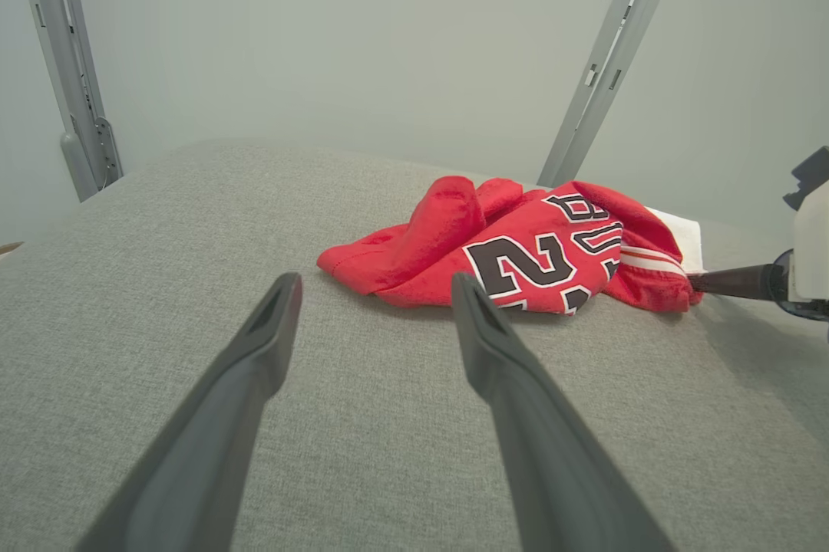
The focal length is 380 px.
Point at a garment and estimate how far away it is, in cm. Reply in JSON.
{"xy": [560, 244], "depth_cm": 27.7}
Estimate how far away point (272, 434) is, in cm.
19.3
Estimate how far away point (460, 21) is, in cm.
65.8
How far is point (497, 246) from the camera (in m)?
0.261
